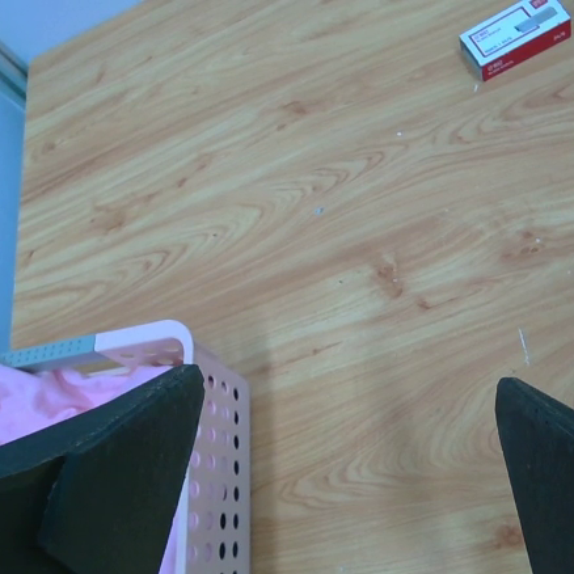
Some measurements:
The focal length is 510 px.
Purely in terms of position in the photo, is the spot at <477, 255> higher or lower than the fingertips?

higher

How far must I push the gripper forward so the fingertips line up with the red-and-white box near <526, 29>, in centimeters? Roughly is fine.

31

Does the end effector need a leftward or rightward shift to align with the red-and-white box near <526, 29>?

right

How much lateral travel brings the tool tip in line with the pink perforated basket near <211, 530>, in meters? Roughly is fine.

0.07 to the left

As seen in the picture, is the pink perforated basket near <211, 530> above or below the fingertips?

below

